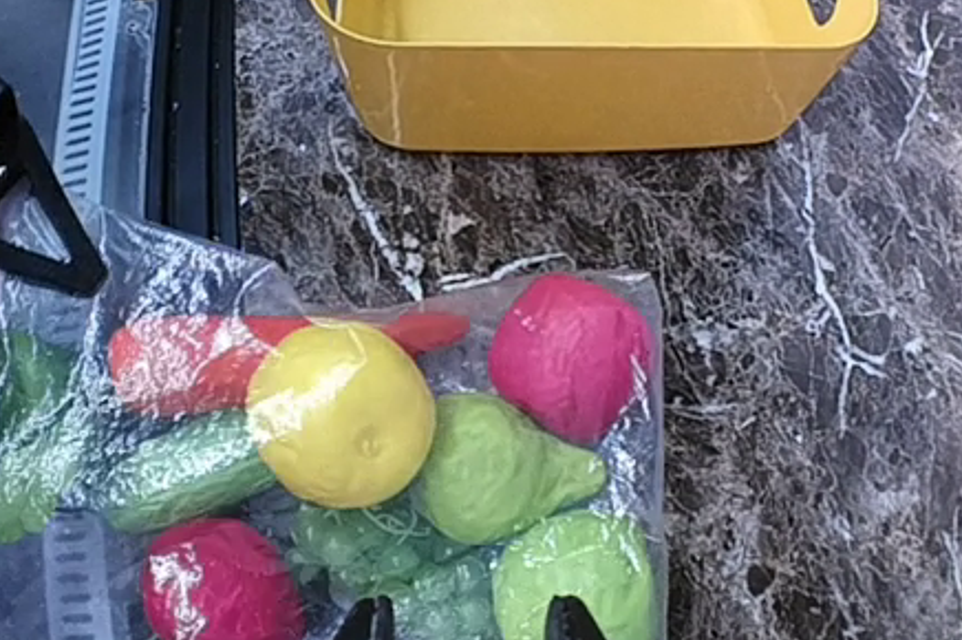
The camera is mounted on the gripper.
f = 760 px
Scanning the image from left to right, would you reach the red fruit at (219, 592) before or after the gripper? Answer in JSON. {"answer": "before"}
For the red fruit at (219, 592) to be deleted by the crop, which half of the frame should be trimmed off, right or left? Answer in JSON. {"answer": "left"}
